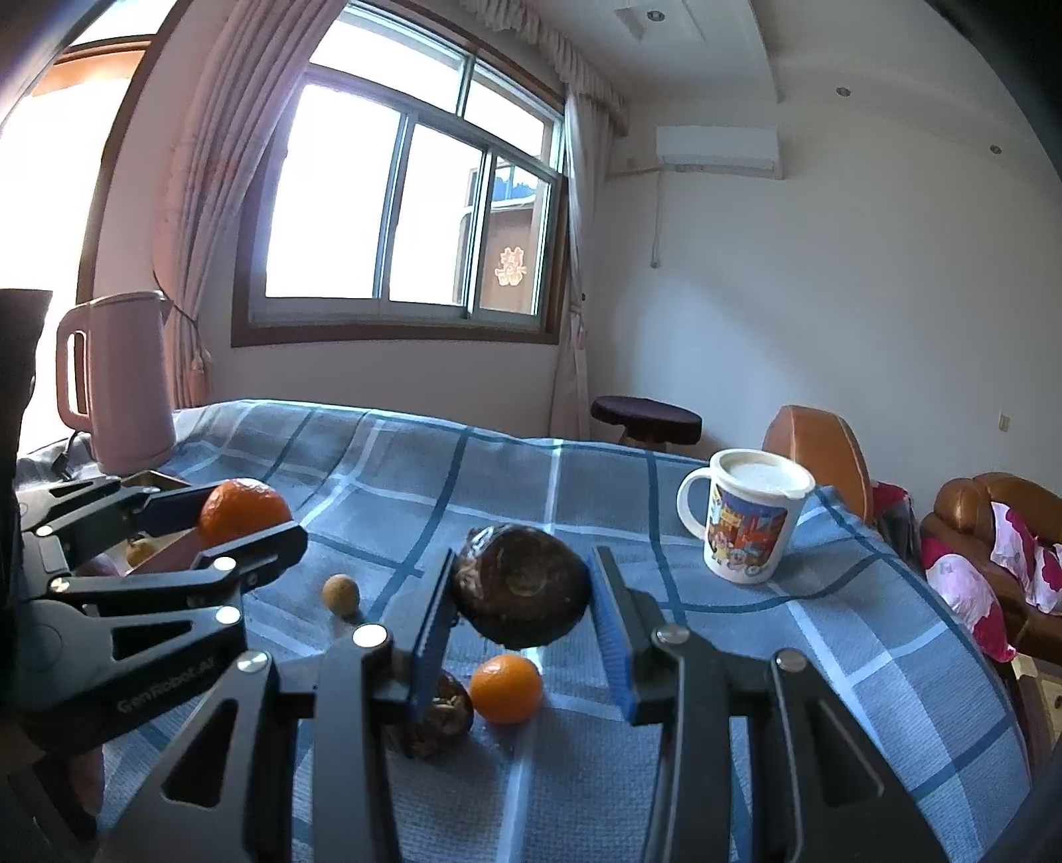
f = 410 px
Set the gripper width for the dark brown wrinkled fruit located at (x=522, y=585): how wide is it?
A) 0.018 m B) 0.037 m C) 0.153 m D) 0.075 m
B
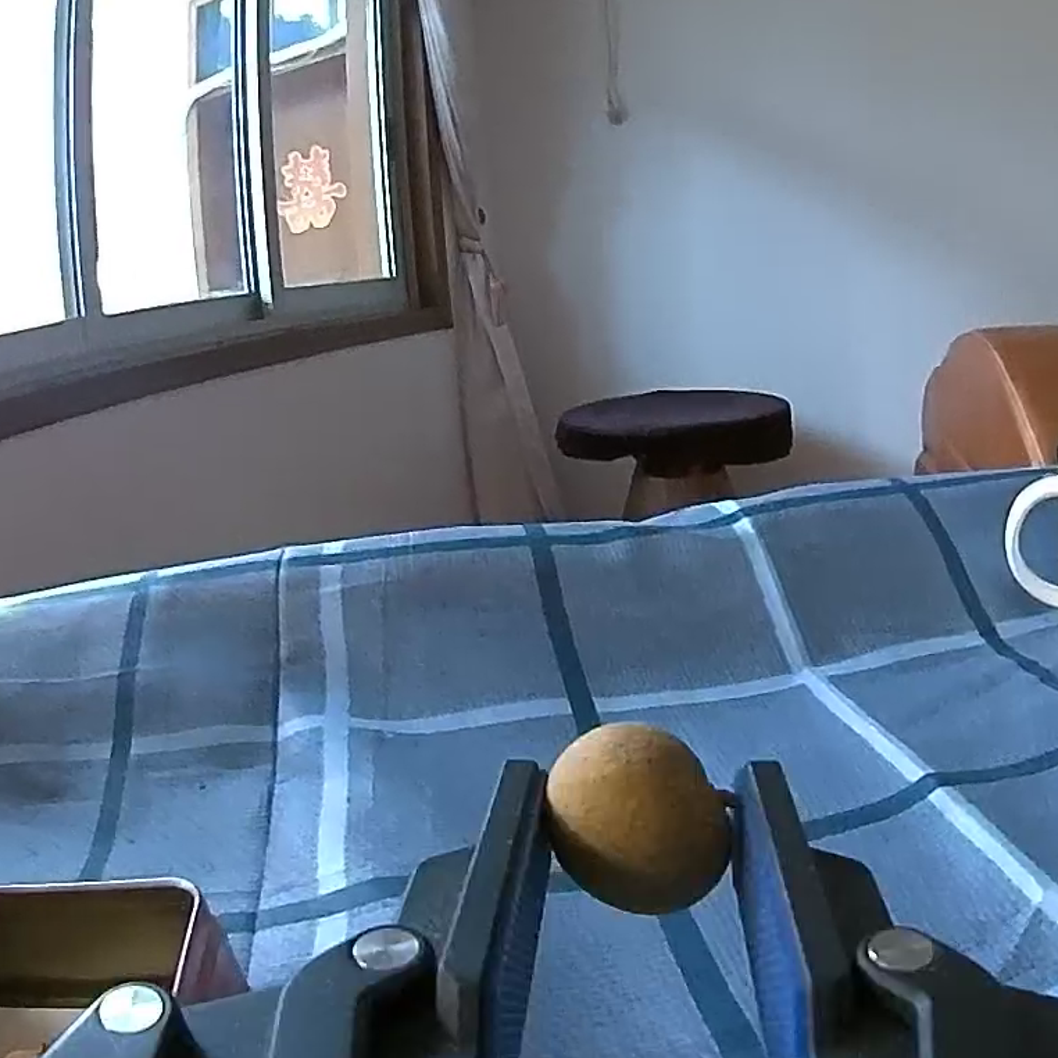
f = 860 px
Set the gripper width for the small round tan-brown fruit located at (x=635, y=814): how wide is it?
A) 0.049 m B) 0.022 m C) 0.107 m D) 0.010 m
B
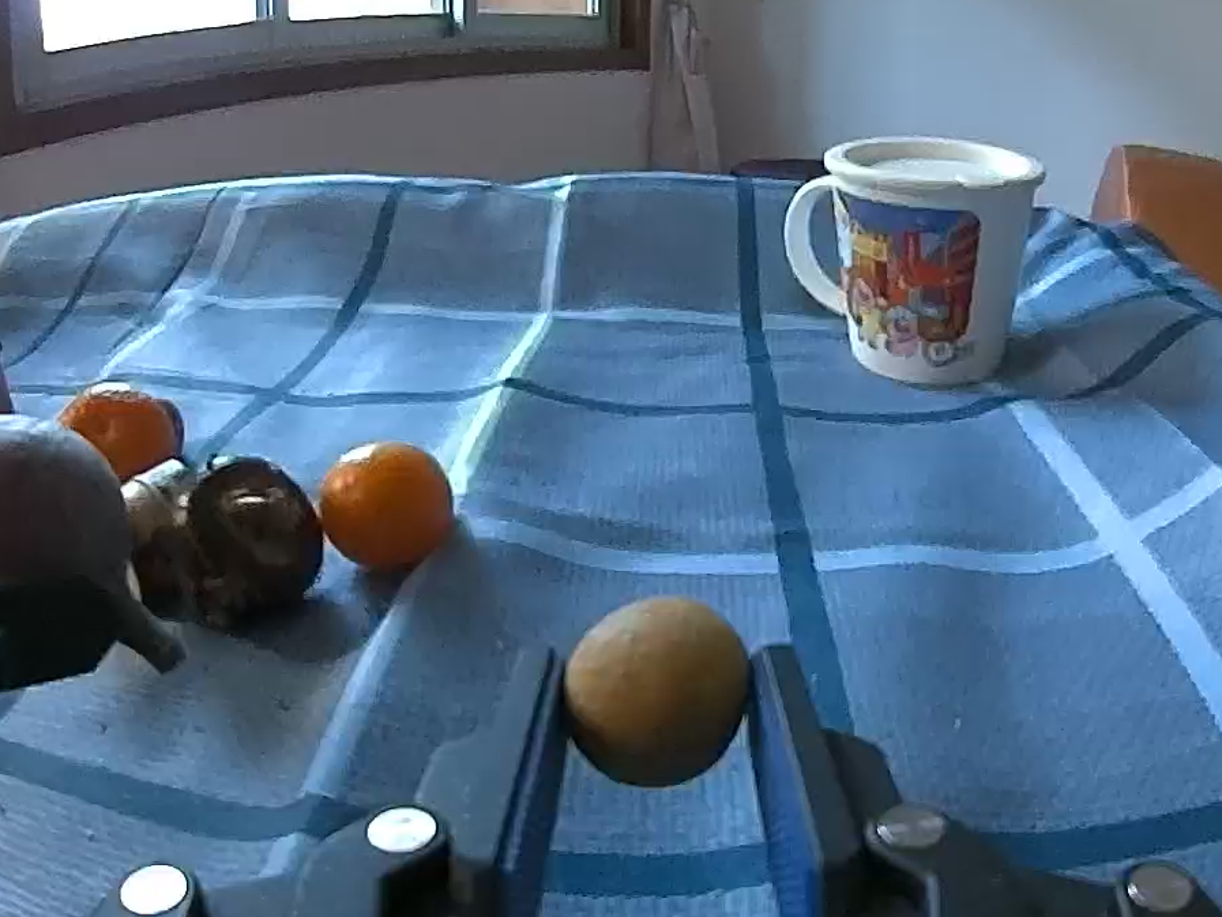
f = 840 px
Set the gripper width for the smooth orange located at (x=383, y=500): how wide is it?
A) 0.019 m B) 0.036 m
B
